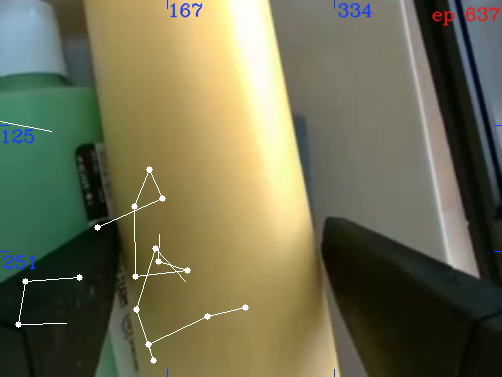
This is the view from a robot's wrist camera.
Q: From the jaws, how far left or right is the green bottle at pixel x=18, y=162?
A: left 5 cm
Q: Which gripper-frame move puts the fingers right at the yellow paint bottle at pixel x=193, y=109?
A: left 1 cm, up 4 cm and back 1 cm
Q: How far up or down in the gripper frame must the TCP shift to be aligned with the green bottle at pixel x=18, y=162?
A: up 2 cm
